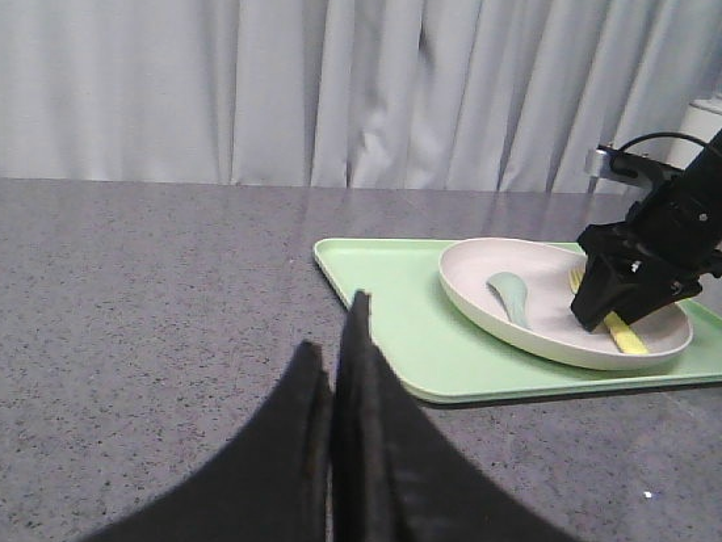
Input: How far does pixel (x=53, y=236) sit from pixel (x=508, y=269) in centimeters? Round it. Don't use digits.
Output: Forty-five centimetres.
Input: Give me the depth of pixel (x=649, y=441). In centimeters, please. Round it. Don't use digits.
Output: Forty-six centimetres.
Input: Please tell me the depth of pixel (x=611, y=541) as seen from the camera. In centimeters, please. Round it. Don't use digits.
Output: Thirty-seven centimetres.
Input: Quick one: depth of pixel (x=68, y=457) in centimeters? Round it. Don't use digits.
Output: Thirty-five centimetres.
Input: please estimate depth for pixel (x=696, y=273)
In centimeters, please. Round it. Don't use digits.
Output: Fifty-three centimetres.
Input: Checking: how far is pixel (x=582, y=183) from pixel (x=696, y=273) in centimeters? Round it. Don't use digits.
Output: Fifty-five centimetres.
Input: From where the camera is, is pixel (x=582, y=183) the more distant one compared to pixel (x=508, y=269)?
Output: Yes.
Input: What depth does the camera see pixel (x=53, y=236) at in centimeters? Round it. Don't use digits.
Output: Fifty-nine centimetres.
